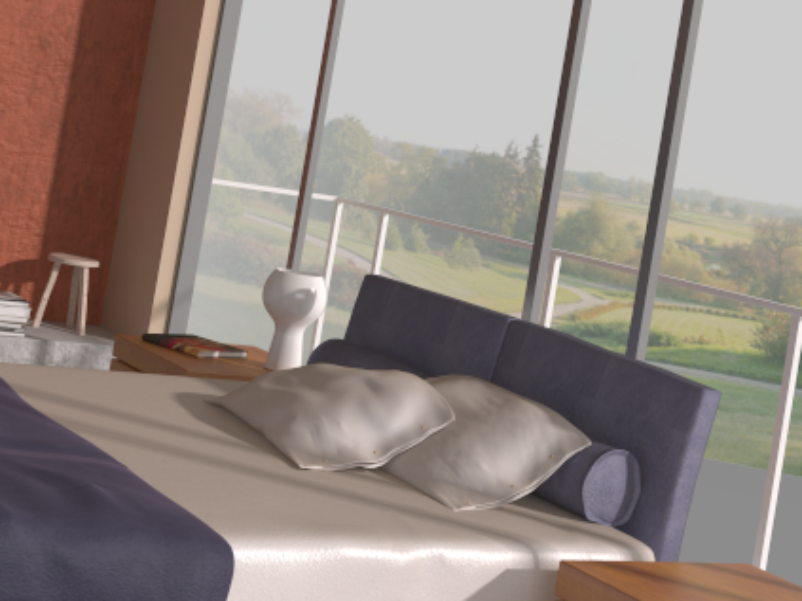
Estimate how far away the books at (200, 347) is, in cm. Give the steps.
Edges: (144, 334), (244, 358)
Physical size: about 36.4 cm
Size in the image = sqrt((244 - 144)^2 + (358 - 334)^2) = 103 px
Focal length: about 1680 px
Distance from the camera = focal length * physical size / size in the image = 1680 * 36.4 / 103 = 593.7 cm
